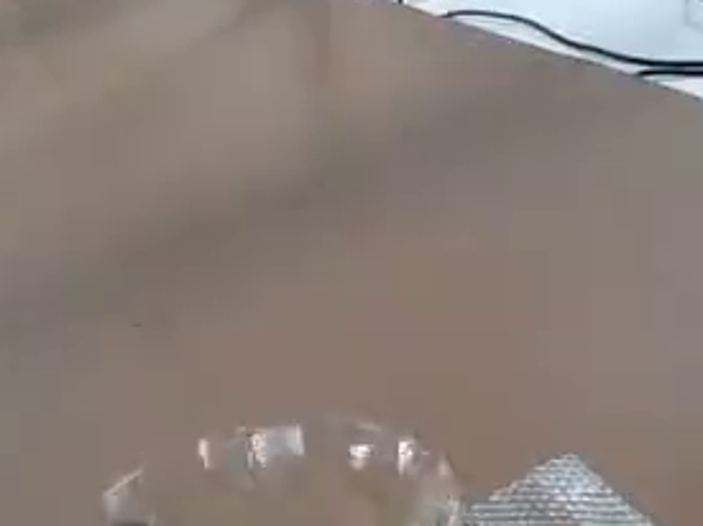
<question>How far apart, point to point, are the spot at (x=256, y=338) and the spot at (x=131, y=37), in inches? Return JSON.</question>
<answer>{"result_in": 23.6}</answer>
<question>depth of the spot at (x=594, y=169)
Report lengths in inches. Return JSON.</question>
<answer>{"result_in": 23.0}</answer>
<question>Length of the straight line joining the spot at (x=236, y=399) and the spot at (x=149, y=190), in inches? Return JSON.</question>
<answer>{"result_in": 10.2}</answer>
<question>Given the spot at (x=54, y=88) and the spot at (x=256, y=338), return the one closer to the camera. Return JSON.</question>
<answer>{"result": "spot at (x=256, y=338)"}</answer>
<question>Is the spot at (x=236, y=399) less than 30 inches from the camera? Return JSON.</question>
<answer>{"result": true}</answer>
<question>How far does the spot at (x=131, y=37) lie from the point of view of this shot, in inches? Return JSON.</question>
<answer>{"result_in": 39.7}</answer>
